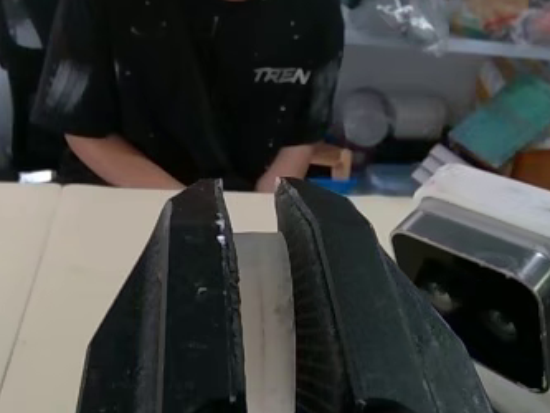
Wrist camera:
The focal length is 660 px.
Pixel column 293, row 347 and pixel column 88, row 159: distance (meters)? Tell me briefly. About 0.855 m apart.
Which is the far one, pixel column 159, row 118 or pixel column 369, row 275? Tell me briefly. Pixel column 159, row 118 is further.
Check whether the distance from the camera to pixel column 20, row 377 exceeds 0.7 m. nope
In this picture, how far from the camera is pixel column 220, row 101 (meters)? Tell me briefly. About 0.902 m from the camera.
